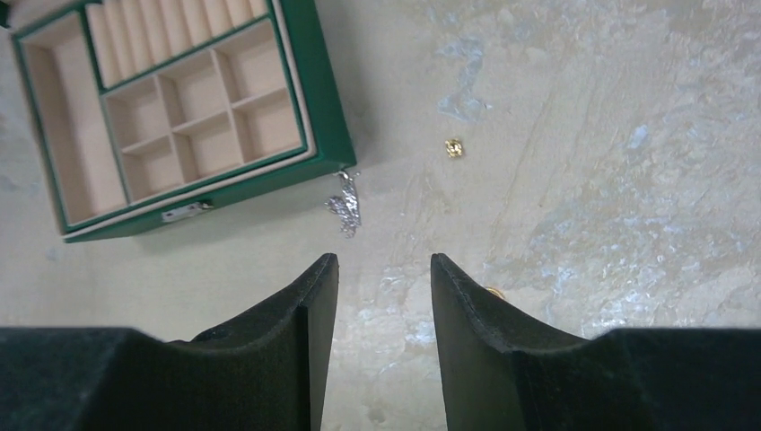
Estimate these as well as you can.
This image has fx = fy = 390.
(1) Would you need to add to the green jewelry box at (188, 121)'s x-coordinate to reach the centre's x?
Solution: yes
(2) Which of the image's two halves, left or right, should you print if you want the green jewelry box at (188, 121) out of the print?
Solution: right
